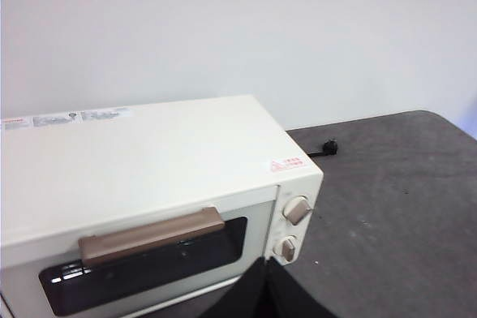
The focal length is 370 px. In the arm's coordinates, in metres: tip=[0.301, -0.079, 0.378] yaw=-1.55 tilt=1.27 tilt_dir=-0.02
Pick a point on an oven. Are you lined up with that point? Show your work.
Oven: pixel (154, 195)
Where the gripper would land, going straight down: below the image
Gap right in the image ≈ -0.097 m
Gap up in the image ≈ 0.216 m
Image right, in the arm's axes = (cos(yaw), sin(yaw)) = (cos(-1.55), sin(-1.55)) = (0.021, -1.000)
Image up, in the arm's axes = (-sin(yaw), cos(yaw)) = (1.000, 0.021)
Move = gap right × image right + gap up × image up = -0.097 × (0.021, -1.000) + 0.216 × (1.000, 0.021) = (0.214, 0.102) m
Goal = tip + move = (0.301, -0.079) + (0.214, 0.102) = (0.515, 0.023) m
Length of the move = √(0.214² + 0.102²) = 0.237 m
Lined up (within 0.02 m)? 0.237 ≥ 0.02, so no
